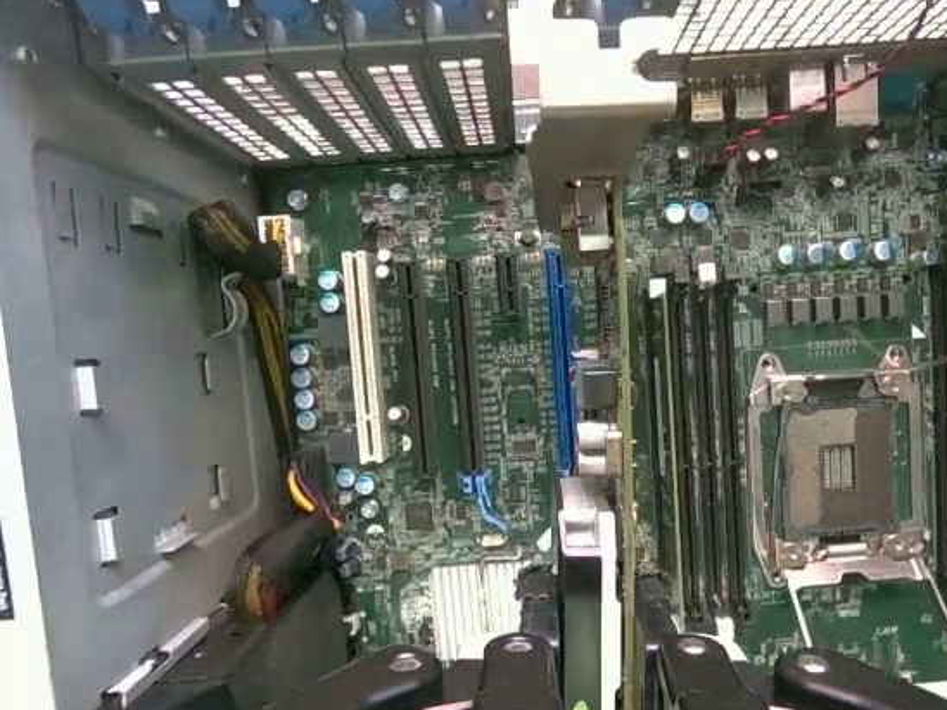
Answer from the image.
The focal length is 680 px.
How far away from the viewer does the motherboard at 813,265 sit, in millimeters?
285 mm

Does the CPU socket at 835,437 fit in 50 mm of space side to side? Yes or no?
No

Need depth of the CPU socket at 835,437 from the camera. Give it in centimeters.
29.2 cm

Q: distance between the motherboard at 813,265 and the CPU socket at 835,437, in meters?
0.075 m

